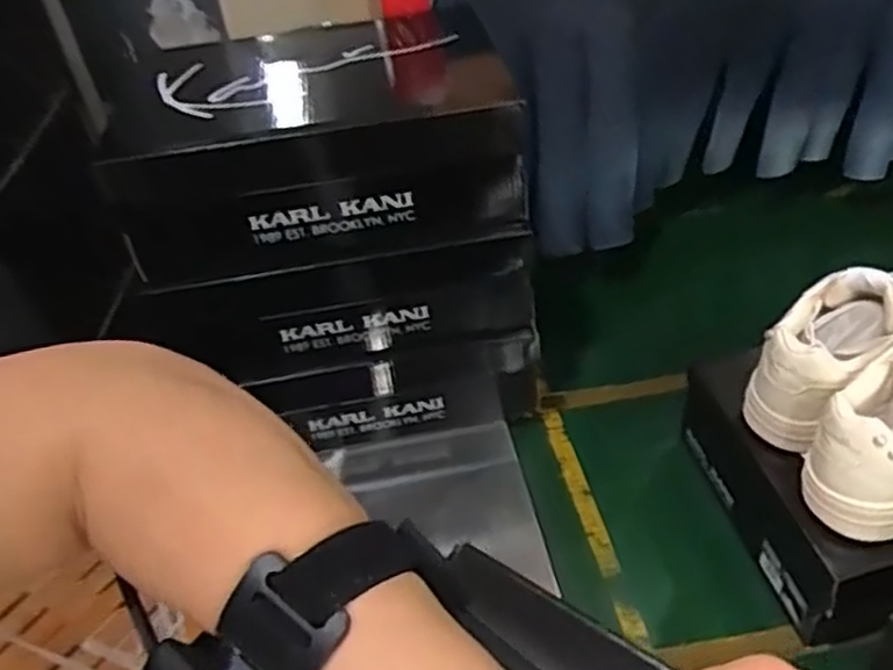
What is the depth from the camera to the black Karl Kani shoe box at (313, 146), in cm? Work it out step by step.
Opposite edges: (102, 181), (526, 114)
Real size across the view ≈ 37.7 cm
Size in pixels = √((526 − 102)² + (181 − 114)²) = 429 px
Focal length ≈ 810 px
Depth = focal length × real size / size in pixels = 810 × 37.7 / 429 = 71.2 cm
